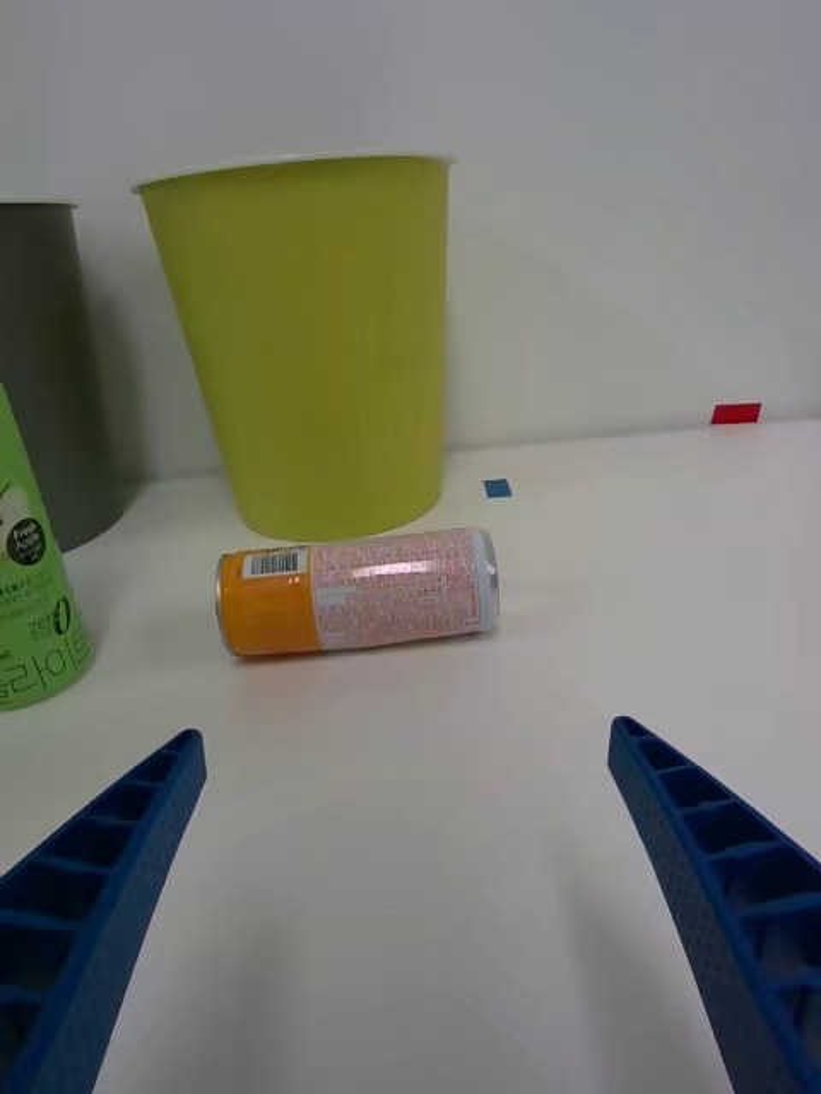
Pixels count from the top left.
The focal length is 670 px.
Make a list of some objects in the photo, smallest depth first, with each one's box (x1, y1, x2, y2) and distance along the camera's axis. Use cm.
1. orange and pink can: [216, 528, 499, 656]; 31.5 cm
2. yellow-green bin: [135, 154, 450, 540]; 37.9 cm
3. dark gray bin: [0, 202, 121, 550]; 43.7 cm

